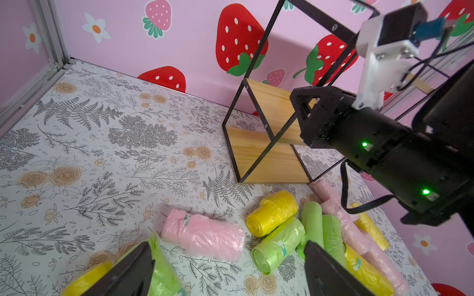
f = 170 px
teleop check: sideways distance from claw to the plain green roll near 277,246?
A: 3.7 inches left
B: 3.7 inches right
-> B
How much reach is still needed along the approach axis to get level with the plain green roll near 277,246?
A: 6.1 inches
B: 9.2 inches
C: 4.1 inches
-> A
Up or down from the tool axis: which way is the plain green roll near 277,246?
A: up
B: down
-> B
